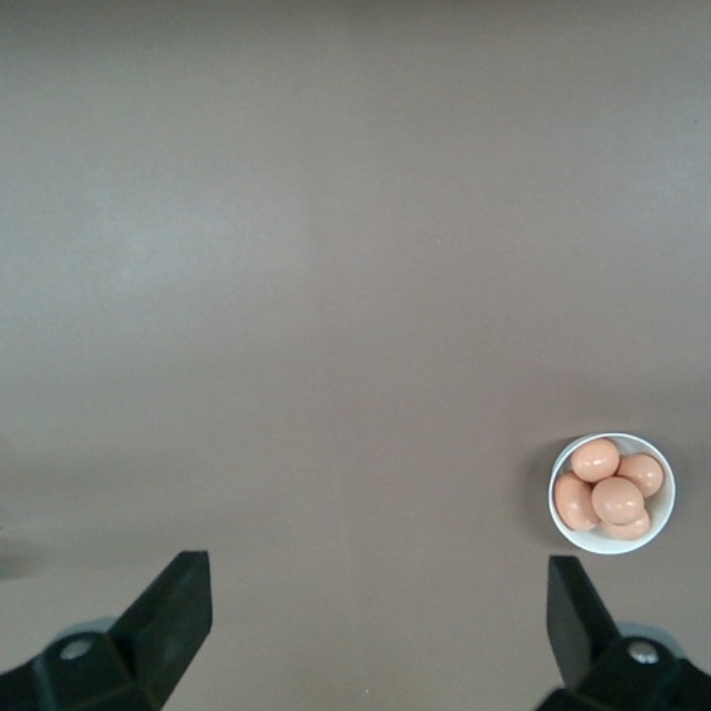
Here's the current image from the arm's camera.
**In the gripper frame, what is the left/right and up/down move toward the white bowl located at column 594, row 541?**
right: 0.177 meters and down: 0.156 meters

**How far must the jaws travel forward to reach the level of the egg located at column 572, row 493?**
0.364 meters

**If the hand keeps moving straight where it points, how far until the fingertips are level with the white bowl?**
0.360 meters

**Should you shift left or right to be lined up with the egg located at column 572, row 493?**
right

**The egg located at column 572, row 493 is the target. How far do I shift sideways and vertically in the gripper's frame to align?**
right: 0.155 meters and down: 0.110 meters

